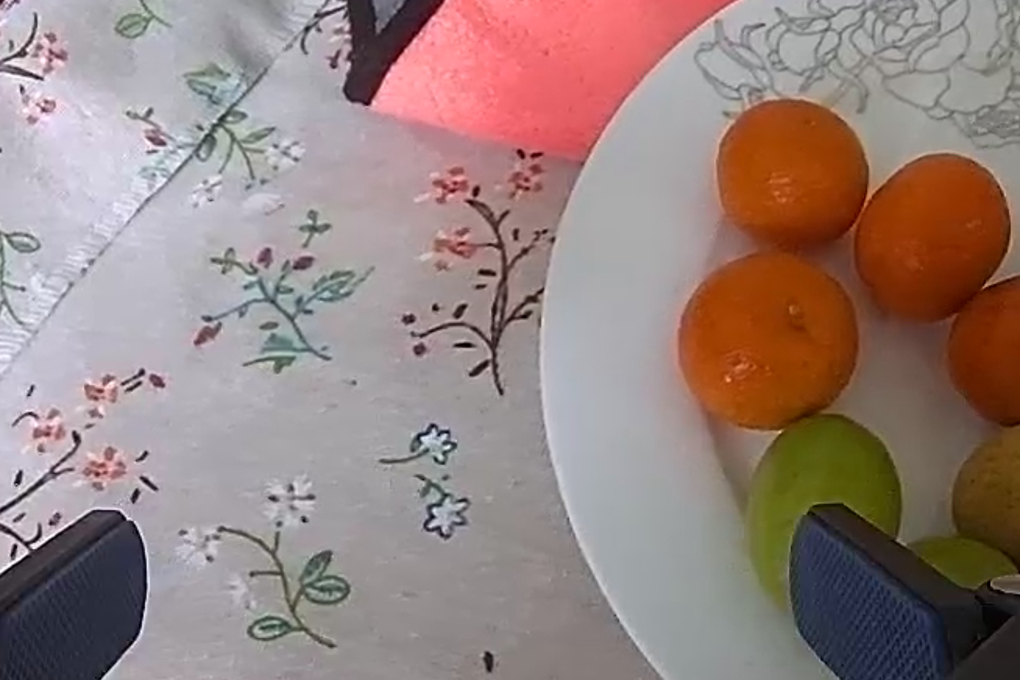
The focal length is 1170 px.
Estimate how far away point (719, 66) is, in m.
0.254
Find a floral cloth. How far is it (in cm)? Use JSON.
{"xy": [136, 269], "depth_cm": 28.2}
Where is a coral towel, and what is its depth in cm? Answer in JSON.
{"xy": [509, 8], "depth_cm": 26.6}
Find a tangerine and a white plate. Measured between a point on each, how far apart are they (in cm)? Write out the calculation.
Tangerine: pixel (768, 332), depth ≈ 20.2 cm
White plate: pixel (1011, 58), depth ≈ 25.0 cm
Difference in the image plane ≈ 9.4 cm
Depth difference = 25.0 − 20.2 = 4.8 cm
Distance = √(difference in the image plane² + depth difference²) = √(9.4² + 4.8²) = 10.6 cm
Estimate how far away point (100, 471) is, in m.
0.248
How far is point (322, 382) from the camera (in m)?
0.251
